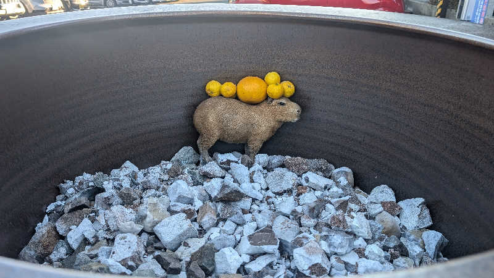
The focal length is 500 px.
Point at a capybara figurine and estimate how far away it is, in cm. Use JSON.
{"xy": [241, 122], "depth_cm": 93.3}
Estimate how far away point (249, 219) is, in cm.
81.6
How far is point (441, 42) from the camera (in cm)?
79.1
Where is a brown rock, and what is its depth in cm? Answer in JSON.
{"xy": [41, 244], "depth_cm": 77.3}
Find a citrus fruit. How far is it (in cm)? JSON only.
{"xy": [251, 89], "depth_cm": 93.4}
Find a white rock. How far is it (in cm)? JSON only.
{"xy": [175, 230], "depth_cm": 76.3}
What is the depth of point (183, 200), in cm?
84.2
